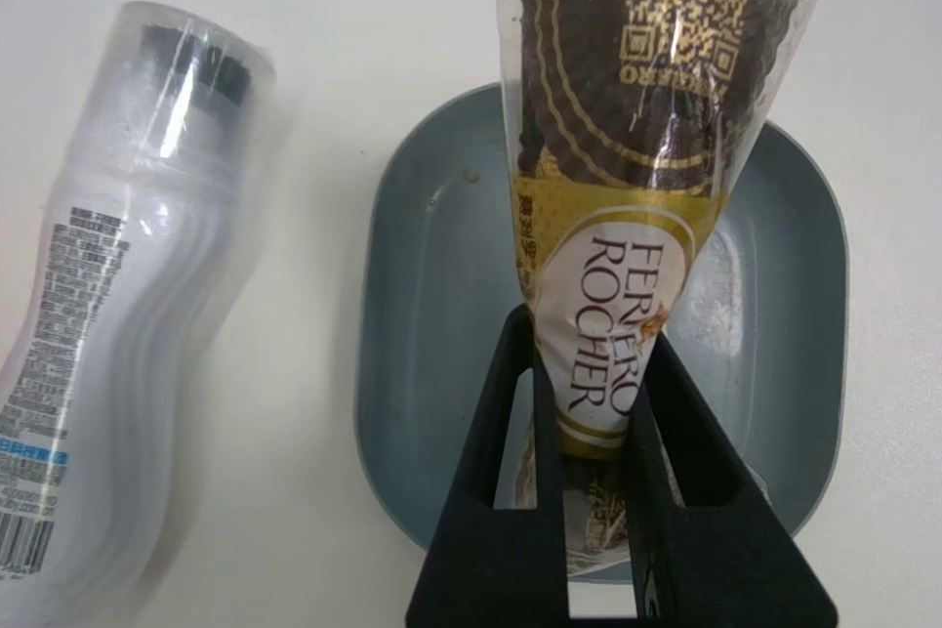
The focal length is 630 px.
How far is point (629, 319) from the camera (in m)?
0.089
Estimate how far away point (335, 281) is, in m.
0.191
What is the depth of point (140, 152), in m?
0.153
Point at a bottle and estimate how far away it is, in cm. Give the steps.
Location: (88, 323)
Opposite edges: (30, 301), (198, 363)
Apparent size = √((198 − 30)² + (363 − 301)²) = 179 px
Actual size ≈ 4.5 cm
Depth = focal length × actual size ÷ apparent size = 630 × 4.5 ÷ 179 = 15.8 cm
